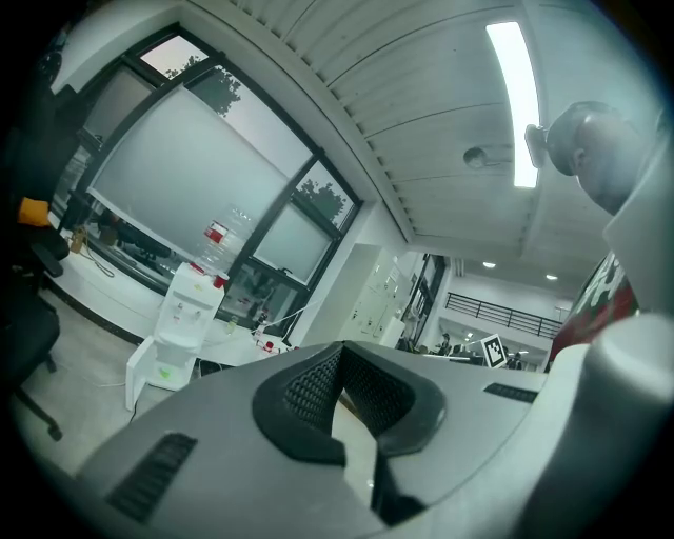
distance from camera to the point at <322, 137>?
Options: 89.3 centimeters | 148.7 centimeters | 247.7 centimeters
148.7 centimeters
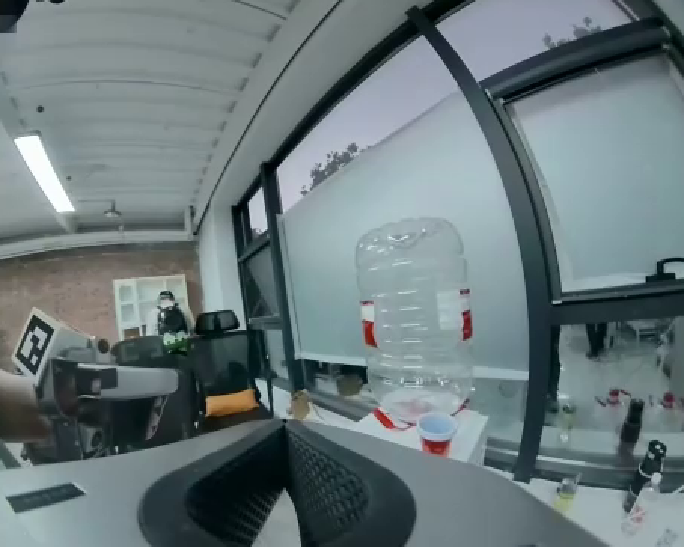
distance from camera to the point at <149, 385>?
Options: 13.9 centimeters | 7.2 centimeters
13.9 centimeters
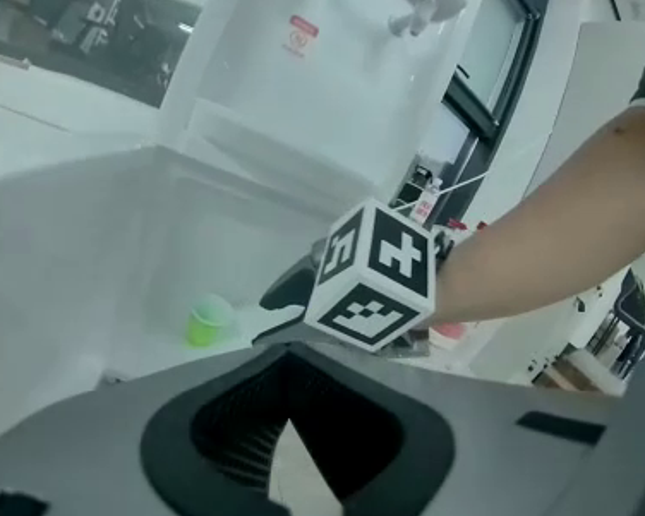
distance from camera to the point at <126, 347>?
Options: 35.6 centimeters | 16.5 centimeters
35.6 centimeters
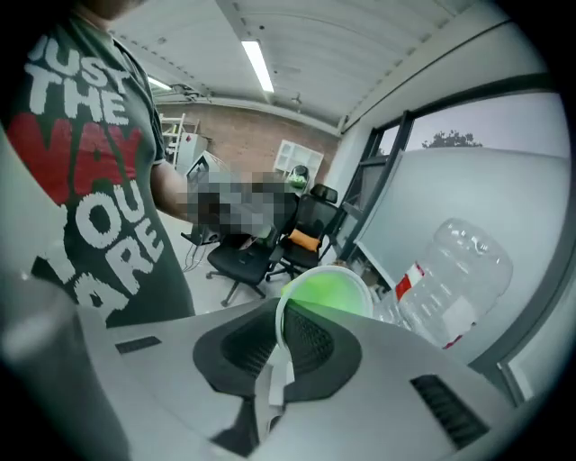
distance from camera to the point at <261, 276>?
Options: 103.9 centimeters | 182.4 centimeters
103.9 centimeters
